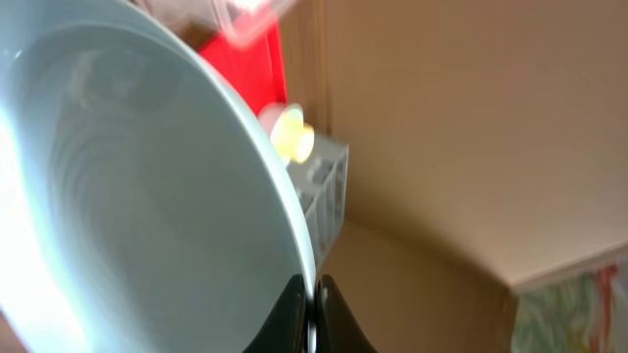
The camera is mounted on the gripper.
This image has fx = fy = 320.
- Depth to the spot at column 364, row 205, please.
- 113.3 cm
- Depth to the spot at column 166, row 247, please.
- 12.9 cm
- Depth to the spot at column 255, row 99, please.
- 50.8 cm
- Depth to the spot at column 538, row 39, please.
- 44.6 cm
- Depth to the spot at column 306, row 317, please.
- 7.8 cm
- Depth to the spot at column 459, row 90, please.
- 57.4 cm
